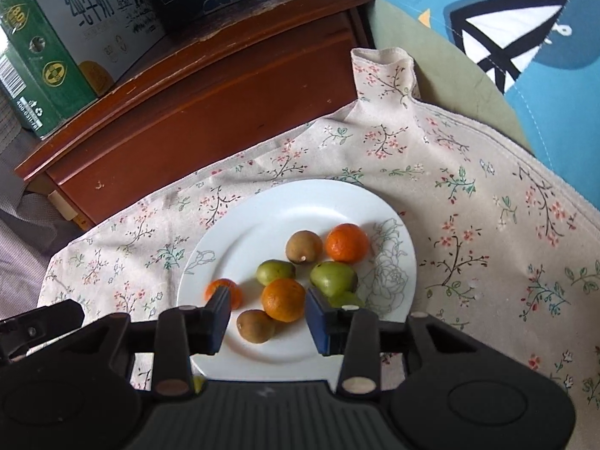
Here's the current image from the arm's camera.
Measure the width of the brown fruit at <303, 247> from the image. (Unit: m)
0.029
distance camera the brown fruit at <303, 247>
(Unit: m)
0.247
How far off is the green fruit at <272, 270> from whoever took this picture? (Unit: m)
0.243
